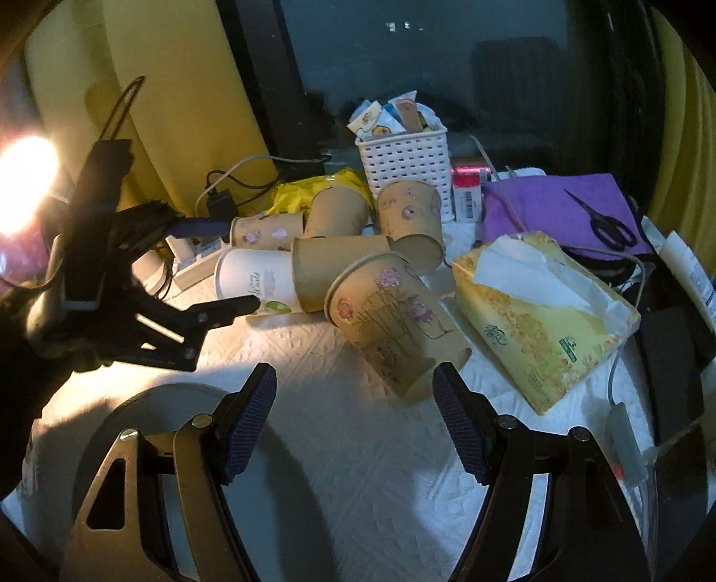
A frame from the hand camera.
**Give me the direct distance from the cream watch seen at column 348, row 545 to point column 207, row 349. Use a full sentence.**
I'd need a view that shows the cream watch, and this one doesn't.

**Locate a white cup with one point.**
column 257, row 280

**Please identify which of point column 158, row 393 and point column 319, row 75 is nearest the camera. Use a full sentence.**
Of point column 158, row 393 and point column 319, row 75, the shallower in depth is point column 158, row 393.

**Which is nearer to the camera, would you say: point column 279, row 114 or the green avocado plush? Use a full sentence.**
The camera can't see the green avocado plush from here.

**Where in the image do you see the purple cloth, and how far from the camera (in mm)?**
column 555, row 211, 224 millimetres

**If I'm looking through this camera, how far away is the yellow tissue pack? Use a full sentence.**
From the lens, the yellow tissue pack is about 127 millimetres away.

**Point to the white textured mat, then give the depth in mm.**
column 358, row 448, 160 millimetres

